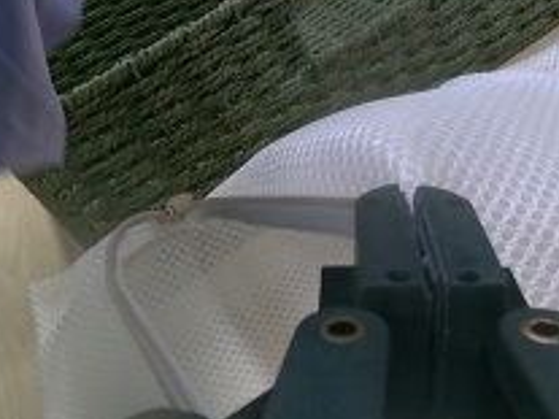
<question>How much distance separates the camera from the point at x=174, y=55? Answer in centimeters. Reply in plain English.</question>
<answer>That's 27.6 centimetres.</answer>
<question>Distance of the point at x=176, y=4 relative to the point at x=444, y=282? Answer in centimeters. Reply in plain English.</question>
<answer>Straight line: 48.1 centimetres.</answer>
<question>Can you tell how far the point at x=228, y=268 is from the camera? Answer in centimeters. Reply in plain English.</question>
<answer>It's 20.5 centimetres away.</answer>
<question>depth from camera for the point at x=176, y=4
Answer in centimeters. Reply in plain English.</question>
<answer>Approximately 51.0 centimetres.</answer>
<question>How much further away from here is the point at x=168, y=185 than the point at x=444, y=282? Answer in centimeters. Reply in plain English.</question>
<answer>Around 22.5 centimetres, I think.</answer>
